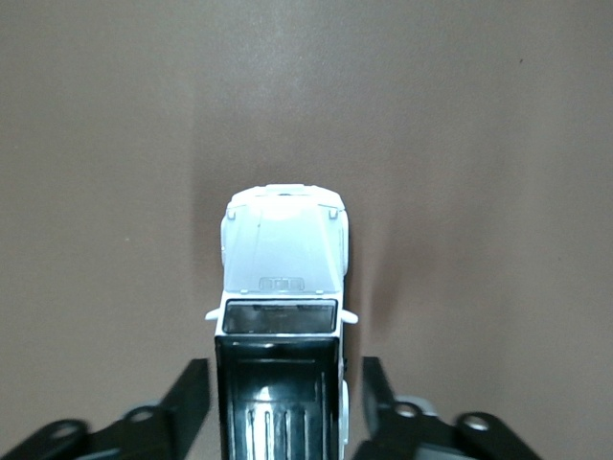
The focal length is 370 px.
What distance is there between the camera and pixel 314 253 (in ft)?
0.448

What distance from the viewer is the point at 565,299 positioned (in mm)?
171

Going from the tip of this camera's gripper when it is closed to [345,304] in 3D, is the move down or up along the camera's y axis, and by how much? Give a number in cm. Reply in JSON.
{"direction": "up", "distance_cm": 2.9}

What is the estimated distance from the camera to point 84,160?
0.559 ft

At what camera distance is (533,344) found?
0.572ft

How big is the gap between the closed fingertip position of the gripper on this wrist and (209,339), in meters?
0.043

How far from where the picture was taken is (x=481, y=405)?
180 mm

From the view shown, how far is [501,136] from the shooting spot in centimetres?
16.2

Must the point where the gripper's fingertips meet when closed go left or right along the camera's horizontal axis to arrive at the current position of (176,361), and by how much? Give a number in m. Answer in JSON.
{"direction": "left", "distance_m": 0.055}

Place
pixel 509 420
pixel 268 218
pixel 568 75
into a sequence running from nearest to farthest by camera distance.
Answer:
1. pixel 268 218
2. pixel 568 75
3. pixel 509 420

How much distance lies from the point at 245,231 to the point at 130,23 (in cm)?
10.9

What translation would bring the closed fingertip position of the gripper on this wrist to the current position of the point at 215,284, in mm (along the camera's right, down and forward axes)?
(-34, -39, 12)

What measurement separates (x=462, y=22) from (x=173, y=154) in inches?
5.44

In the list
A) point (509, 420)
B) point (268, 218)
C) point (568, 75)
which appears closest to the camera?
point (268, 218)

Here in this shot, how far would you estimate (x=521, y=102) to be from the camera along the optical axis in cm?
16.0

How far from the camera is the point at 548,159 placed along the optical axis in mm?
163

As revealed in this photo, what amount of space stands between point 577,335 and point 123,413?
0.739ft

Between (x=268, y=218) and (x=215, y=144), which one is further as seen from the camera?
(x=215, y=144)

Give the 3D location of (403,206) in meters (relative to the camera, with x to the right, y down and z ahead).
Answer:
(0.043, -0.013, 0.168)

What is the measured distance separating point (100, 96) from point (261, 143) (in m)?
0.076

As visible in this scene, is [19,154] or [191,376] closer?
[191,376]

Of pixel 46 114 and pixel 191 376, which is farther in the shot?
pixel 46 114

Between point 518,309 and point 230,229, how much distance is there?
13.7 cm

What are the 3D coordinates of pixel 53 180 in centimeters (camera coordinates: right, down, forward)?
(-12.0, -2.5, 17.2)

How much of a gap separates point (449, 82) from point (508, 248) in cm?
7.9

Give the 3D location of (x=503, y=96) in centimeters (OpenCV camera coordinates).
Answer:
(8.4, -6.0, 16.0)

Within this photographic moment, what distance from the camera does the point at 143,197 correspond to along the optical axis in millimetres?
172
